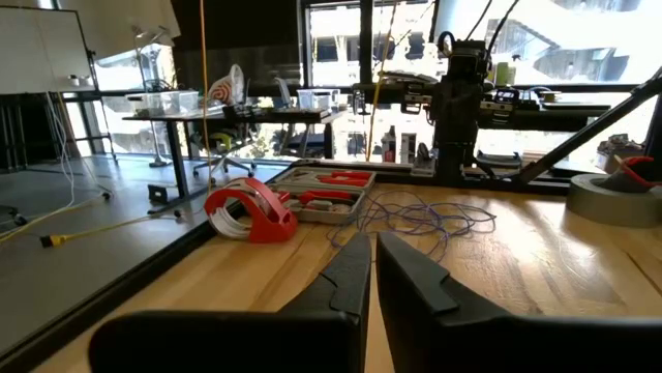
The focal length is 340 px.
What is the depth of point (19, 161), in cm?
390.6
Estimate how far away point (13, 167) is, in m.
3.902
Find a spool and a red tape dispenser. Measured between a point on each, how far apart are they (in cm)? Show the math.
Spool: pixel (612, 207), depth ≈ 54.8 cm
Red tape dispenser: pixel (272, 228), depth ≈ 50.7 cm
Difference across the image ≈ 55.6 cm
Depth difference = 54.8 - 50.7 = 4.1 cm
Distance = √(difference across the image² + depth difference²) = √(55.6² + 4.1²) = 55.8 cm
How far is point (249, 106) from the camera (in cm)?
242.1
